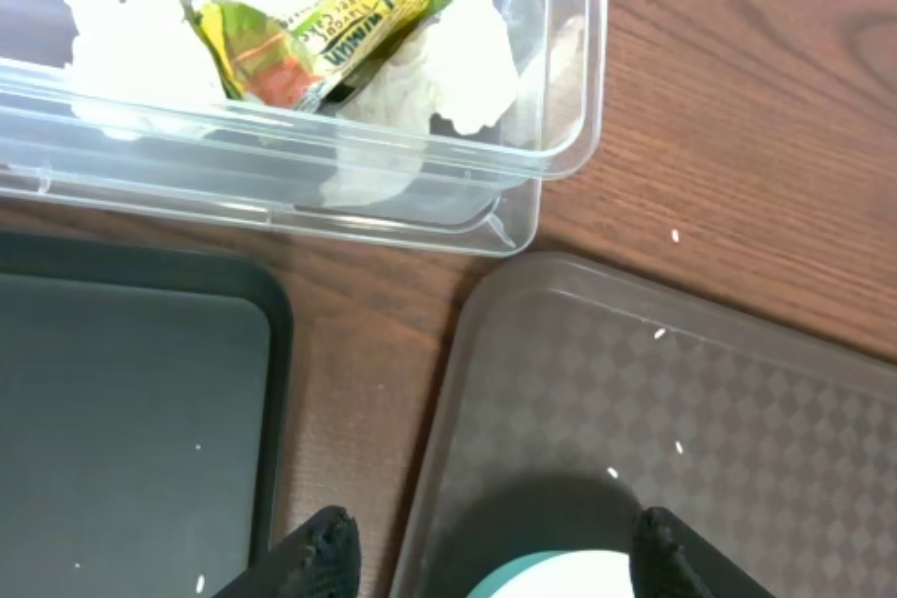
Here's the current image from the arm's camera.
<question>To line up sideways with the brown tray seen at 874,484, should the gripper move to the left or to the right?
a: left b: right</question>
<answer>b: right</answer>
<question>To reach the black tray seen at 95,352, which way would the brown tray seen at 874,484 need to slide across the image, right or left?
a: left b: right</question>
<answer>a: left</answer>
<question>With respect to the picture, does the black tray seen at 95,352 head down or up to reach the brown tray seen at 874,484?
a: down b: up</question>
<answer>a: down</answer>
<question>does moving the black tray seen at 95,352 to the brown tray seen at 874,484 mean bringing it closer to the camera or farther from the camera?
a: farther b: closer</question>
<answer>a: farther</answer>
